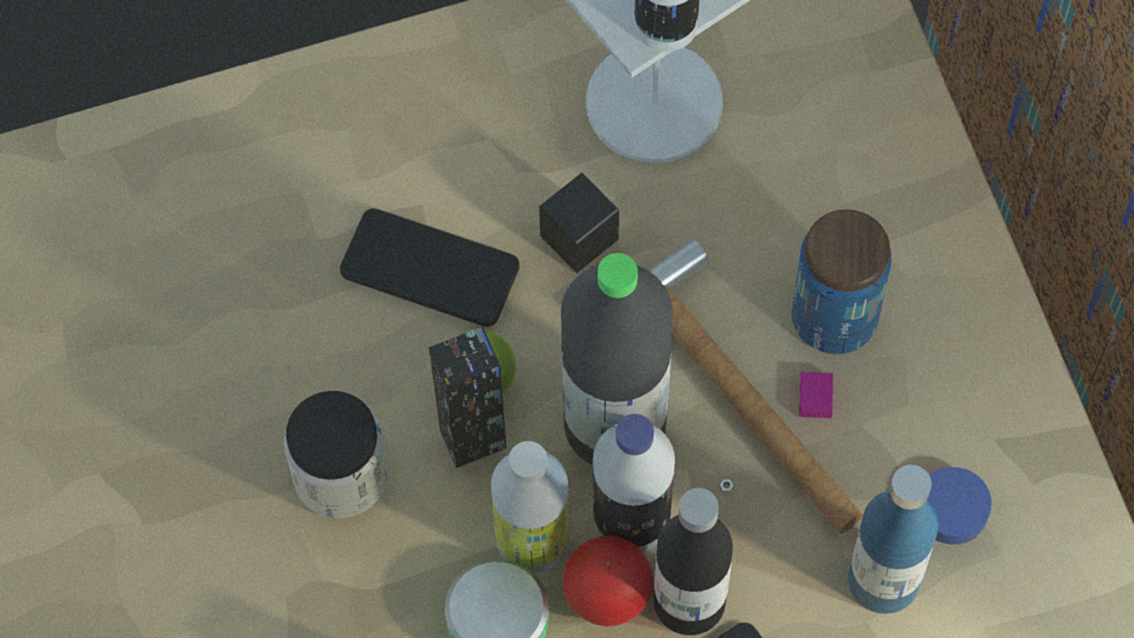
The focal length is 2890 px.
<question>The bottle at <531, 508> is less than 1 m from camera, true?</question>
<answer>No.</answer>
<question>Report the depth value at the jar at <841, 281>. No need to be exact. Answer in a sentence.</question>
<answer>That's 2.4 m.</answer>
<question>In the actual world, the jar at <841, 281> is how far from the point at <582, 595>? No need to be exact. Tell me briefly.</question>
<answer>Around 0.3 m.</answer>
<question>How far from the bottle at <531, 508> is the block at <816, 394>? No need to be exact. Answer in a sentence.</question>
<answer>I'd say 0.3 m.</answer>
